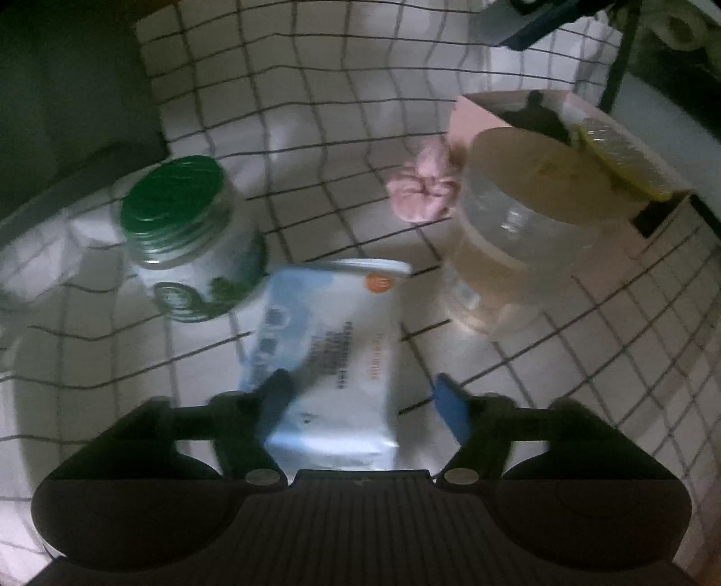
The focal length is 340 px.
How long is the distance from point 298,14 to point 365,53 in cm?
7.7

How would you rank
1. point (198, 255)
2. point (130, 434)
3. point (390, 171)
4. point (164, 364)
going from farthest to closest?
point (390, 171) > point (164, 364) > point (198, 255) > point (130, 434)

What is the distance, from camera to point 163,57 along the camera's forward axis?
18.8 cm

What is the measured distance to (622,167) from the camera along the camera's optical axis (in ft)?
0.648

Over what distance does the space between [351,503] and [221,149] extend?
0.866 feet

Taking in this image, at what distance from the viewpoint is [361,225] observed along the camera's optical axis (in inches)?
9.62

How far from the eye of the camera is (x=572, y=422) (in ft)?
0.253

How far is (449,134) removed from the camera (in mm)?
276

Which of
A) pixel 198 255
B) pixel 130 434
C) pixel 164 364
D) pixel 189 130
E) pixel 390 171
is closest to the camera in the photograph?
pixel 130 434

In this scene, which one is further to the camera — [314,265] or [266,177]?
[266,177]

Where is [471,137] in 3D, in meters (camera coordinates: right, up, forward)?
(0.091, 0.139, 0.255)

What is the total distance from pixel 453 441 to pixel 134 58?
0.260 metres

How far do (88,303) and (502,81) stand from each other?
18.93 inches

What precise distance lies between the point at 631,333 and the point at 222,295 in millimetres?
280

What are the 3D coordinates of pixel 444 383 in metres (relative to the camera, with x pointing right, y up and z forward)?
(0.034, -0.034, 0.135)

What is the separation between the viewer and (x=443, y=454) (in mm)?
159

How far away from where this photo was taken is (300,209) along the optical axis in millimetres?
255

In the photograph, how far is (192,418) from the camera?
0.085 meters

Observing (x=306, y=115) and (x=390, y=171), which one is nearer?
(x=306, y=115)

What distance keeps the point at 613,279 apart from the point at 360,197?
0.219 m

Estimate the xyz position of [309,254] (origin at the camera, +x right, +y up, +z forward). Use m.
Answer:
(-0.037, 0.032, 0.230)

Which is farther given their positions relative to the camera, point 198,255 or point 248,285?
point 248,285

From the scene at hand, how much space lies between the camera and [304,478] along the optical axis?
61 millimetres
